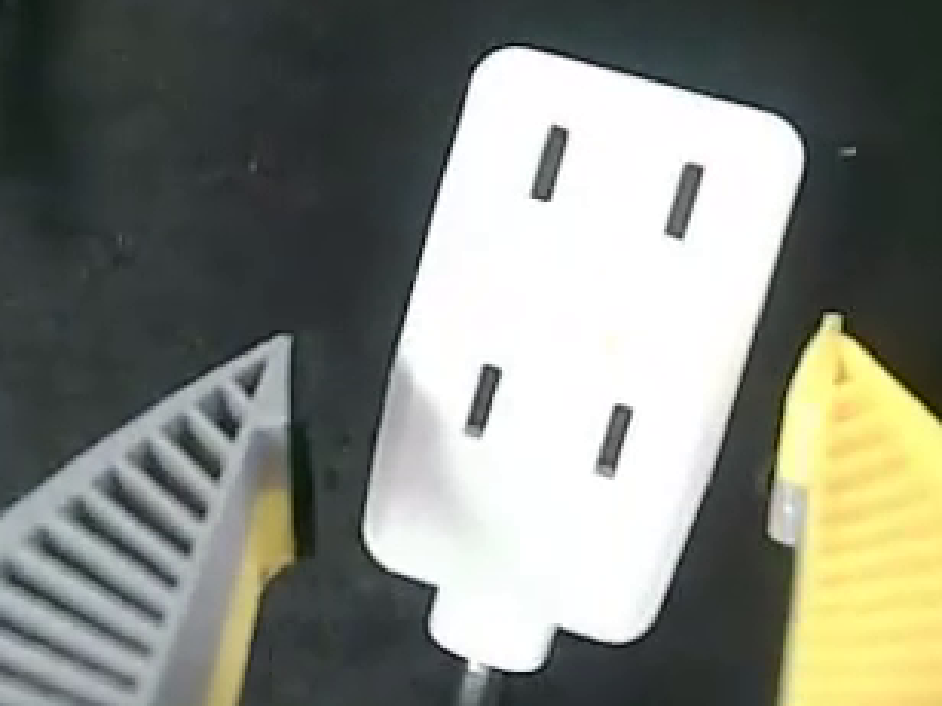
Q: Tell me how long the white rectangular plastic outlet block is, end to end. Give it in centimetres. Return JSON.
A: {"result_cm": 5.2}
Q: What's the actual width across the white rectangular plastic outlet block (centimetres)? Return JSON.
A: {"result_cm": 2.9}
Q: What depth does the camera see the white rectangular plastic outlet block at (centimetres)? Return JSON.
A: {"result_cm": 11.9}
